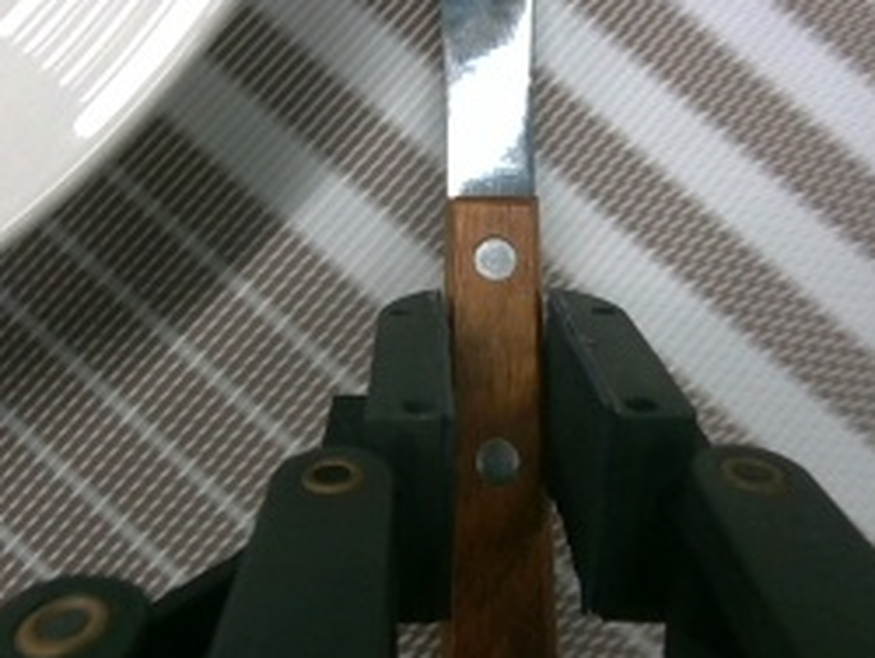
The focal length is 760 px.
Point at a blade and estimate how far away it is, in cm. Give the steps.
Position in the image: (481, 145)
Edge pixels: (446, 39), (530, 38)
Apparent size = sqrt((530 - 446)^2 + (39 - 38)^2) = 84 px
True size: about 1.1 cm
Distance = focal length * true size / apparent size = 760 * 1.1 / 84 = 10.0 cm
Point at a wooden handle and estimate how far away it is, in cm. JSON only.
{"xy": [502, 631], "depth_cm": 8.7}
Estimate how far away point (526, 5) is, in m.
0.103
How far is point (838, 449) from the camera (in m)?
0.121
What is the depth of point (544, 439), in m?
0.093
